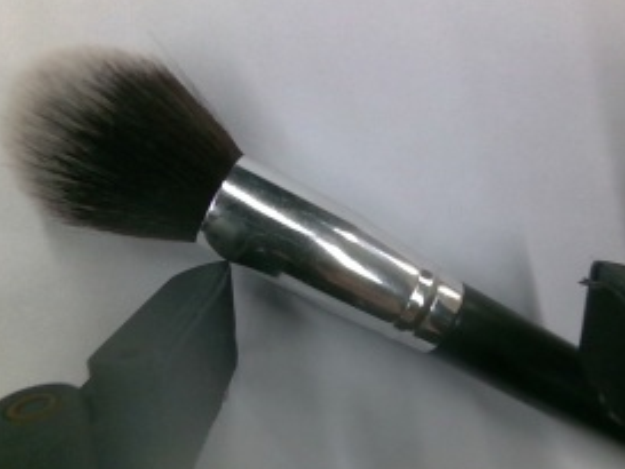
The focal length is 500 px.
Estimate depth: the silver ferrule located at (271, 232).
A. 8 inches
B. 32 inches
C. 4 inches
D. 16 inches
C.
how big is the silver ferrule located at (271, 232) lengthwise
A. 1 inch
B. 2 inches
B.
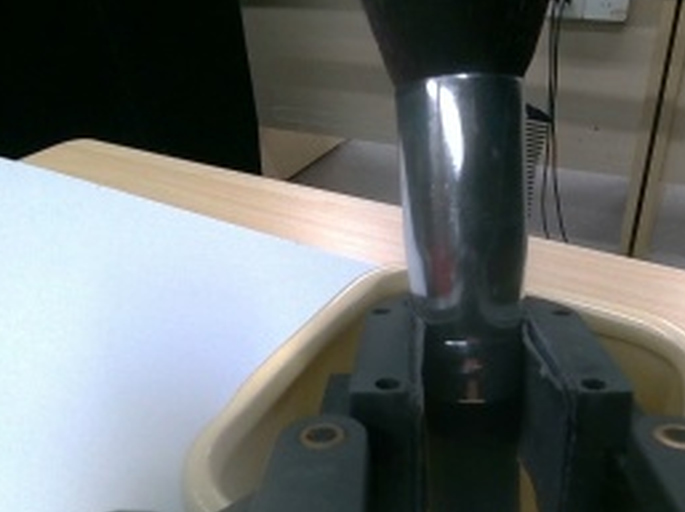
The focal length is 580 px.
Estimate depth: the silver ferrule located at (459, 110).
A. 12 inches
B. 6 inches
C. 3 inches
C.
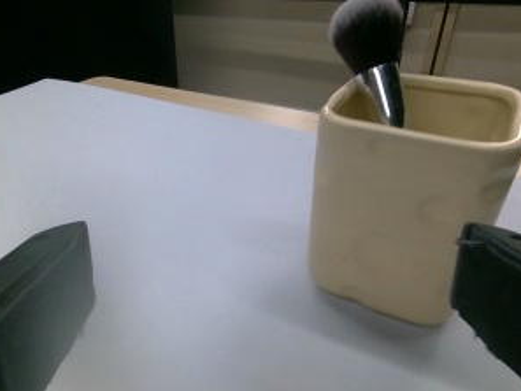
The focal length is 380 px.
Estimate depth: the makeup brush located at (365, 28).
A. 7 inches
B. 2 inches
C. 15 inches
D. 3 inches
A.
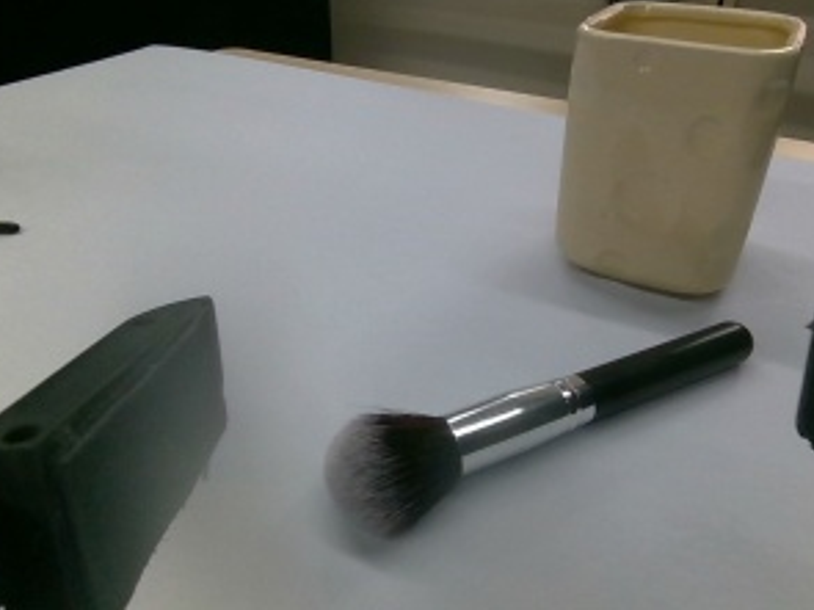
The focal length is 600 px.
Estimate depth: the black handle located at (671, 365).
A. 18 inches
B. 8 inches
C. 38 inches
B.
